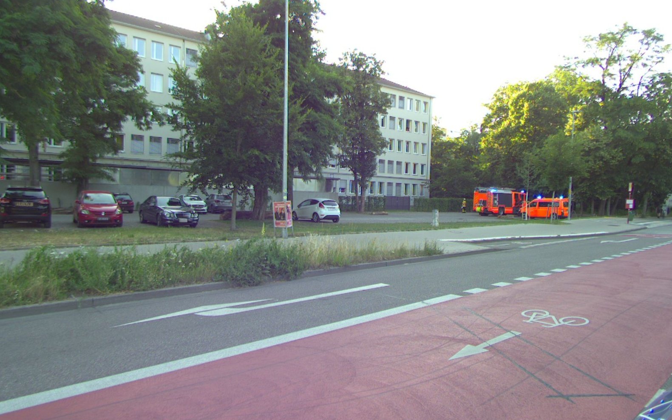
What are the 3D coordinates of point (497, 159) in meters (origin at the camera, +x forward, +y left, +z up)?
(66.55, -24.83, 7.47)

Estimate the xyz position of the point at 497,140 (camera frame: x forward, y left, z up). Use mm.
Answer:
(68202, -25459, 10517)

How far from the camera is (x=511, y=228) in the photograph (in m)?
23.4

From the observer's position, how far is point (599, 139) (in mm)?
47655

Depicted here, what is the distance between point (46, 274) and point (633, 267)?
12.5 m

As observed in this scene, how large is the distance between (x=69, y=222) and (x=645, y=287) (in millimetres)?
21530

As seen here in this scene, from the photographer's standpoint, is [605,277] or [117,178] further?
[117,178]

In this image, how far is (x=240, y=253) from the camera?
804cm

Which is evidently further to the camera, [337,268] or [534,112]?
[534,112]

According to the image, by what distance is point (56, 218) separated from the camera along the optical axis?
21486mm

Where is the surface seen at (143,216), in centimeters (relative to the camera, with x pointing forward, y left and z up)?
(2104, 983, -31)

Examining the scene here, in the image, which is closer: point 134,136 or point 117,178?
point 117,178

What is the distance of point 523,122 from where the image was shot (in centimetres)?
6041

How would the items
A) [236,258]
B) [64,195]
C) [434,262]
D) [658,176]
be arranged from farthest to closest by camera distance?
[658,176] → [64,195] → [434,262] → [236,258]

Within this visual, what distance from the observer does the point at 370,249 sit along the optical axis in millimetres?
11274

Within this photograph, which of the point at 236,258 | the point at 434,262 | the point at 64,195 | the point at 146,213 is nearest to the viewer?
the point at 236,258

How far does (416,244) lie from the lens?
559 inches

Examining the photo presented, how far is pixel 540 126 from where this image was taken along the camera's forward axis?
60.0m

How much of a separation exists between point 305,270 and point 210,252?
201cm

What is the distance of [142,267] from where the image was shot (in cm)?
711

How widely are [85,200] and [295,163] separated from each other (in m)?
10.8

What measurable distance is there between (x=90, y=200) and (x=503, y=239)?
62.3 ft

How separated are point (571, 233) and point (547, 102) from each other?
41.1 m
